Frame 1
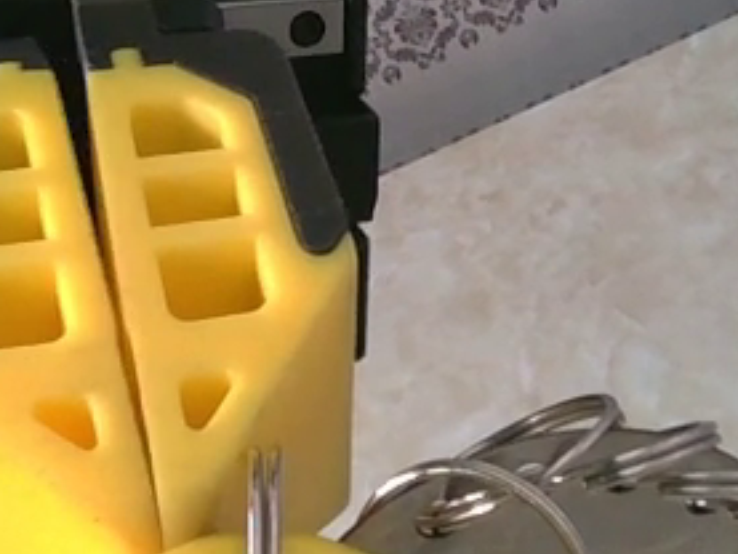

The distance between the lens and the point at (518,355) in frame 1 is 22.5 in.
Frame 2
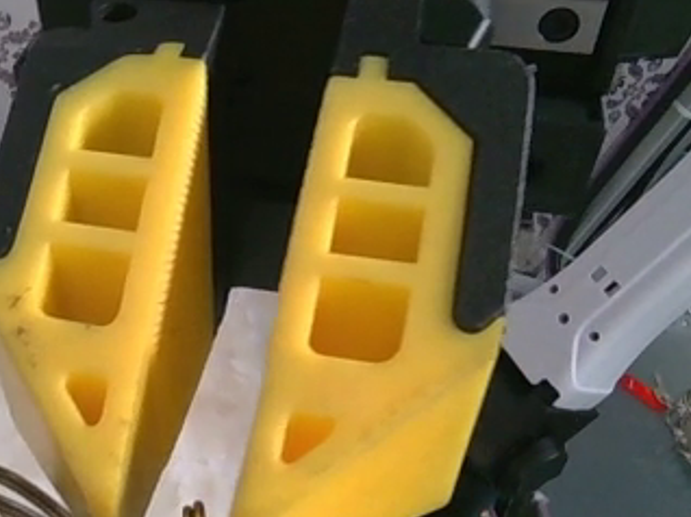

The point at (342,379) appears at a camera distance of 3.8 in.
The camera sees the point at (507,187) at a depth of 4.3 in.
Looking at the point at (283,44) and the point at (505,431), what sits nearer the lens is the point at (283,44).
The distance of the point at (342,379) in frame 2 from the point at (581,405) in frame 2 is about 17.0 in.
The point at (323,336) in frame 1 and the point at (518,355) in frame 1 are 18.7 in apart.
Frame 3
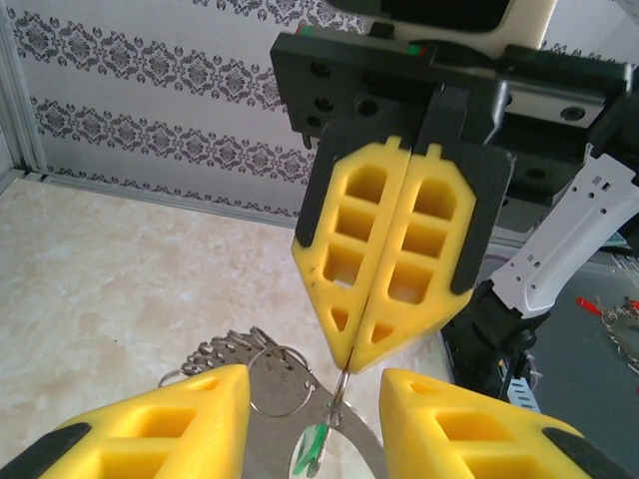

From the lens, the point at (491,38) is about 4.3 in away.
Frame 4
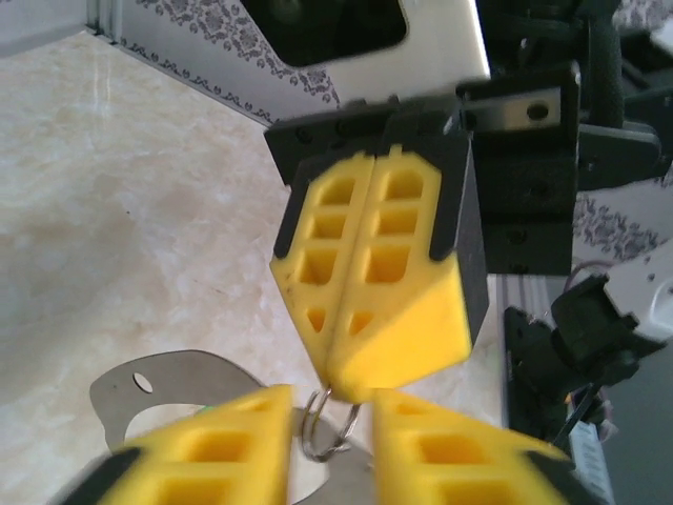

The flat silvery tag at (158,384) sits 12.8 in from the camera.
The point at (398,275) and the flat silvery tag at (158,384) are 11.3 in apart.
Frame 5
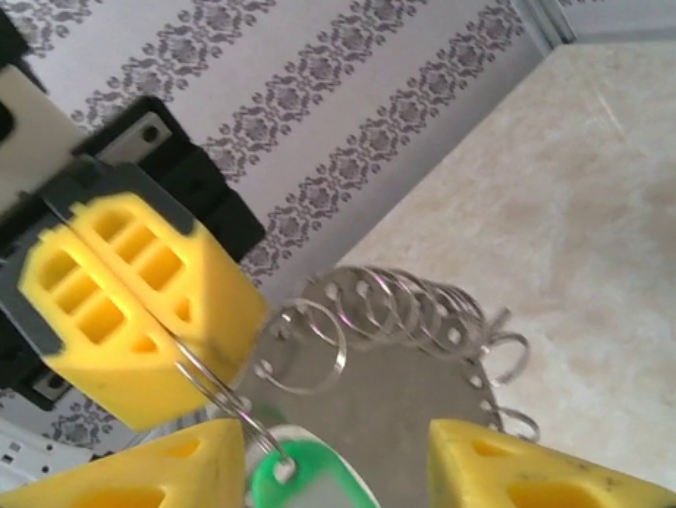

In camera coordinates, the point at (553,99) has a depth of 28.6 in.
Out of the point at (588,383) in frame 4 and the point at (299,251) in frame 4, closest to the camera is the point at (299,251) in frame 4.
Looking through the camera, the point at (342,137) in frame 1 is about 6.5 in away.
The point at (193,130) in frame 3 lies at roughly 27.1 in from the camera.
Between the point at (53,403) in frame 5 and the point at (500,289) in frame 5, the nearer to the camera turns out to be the point at (53,403) in frame 5.
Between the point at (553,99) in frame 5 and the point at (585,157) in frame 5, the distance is 6.3 in.
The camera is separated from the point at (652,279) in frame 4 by 14.2 in.
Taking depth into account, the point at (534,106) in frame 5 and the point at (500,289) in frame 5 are 12.3 in apart.
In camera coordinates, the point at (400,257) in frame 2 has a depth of 4.3 in.
